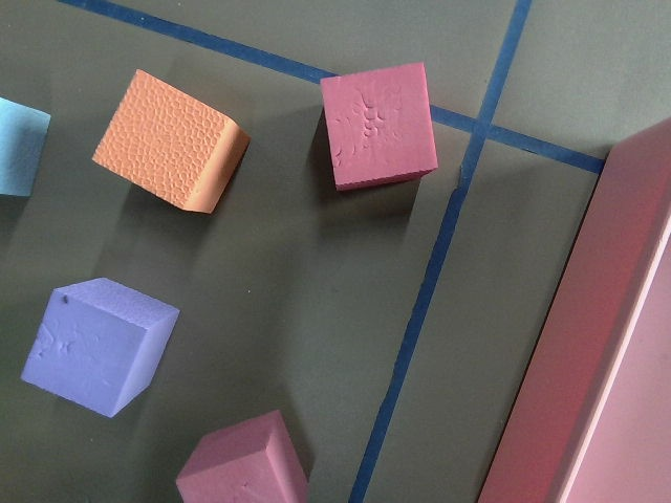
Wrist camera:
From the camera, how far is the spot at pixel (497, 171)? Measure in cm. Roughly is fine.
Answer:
34 cm from the camera.
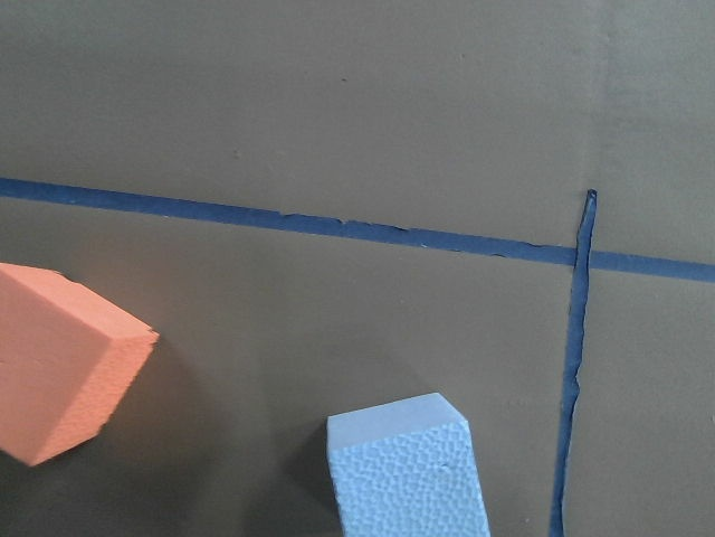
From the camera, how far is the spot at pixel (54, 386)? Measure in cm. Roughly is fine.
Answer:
21 cm from the camera.
